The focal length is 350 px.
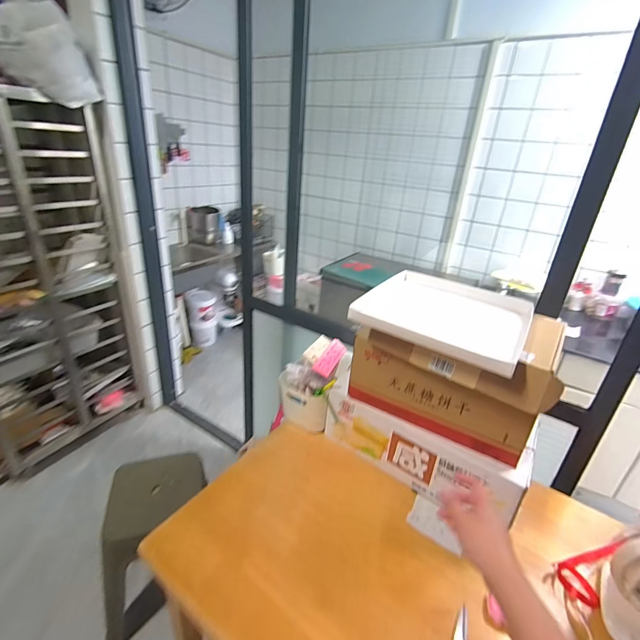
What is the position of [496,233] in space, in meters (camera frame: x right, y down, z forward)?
(1.029, -0.515, 2.037)

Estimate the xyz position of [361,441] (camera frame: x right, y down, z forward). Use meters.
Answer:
(0.113, 0.329, 0.981)

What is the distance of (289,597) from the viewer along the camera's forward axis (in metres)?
0.711

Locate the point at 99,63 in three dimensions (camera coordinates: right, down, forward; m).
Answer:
(-0.872, -1.017, 1.324)

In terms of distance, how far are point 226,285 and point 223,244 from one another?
32.2cm

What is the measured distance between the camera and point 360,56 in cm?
207.3

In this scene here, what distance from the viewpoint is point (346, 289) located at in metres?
2.170

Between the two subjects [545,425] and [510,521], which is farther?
[545,425]

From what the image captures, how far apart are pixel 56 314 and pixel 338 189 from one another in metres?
1.831

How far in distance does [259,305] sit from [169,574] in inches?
36.73

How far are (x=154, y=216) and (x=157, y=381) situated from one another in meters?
0.951

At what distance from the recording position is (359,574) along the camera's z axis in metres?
0.738

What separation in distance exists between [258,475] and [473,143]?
201.1cm

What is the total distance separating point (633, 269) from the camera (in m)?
1.684

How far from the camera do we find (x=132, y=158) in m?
1.509

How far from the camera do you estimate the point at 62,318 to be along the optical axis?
1.624 metres

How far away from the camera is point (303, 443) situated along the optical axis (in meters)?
1.034

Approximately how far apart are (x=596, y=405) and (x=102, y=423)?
2164 millimetres

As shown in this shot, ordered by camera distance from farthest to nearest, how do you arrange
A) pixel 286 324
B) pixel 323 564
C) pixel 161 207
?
pixel 161 207, pixel 286 324, pixel 323 564

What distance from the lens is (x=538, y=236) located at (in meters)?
1.915

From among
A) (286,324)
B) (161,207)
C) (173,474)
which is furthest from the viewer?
(161,207)

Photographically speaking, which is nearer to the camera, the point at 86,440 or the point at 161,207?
the point at 161,207

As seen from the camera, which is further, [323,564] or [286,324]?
[286,324]
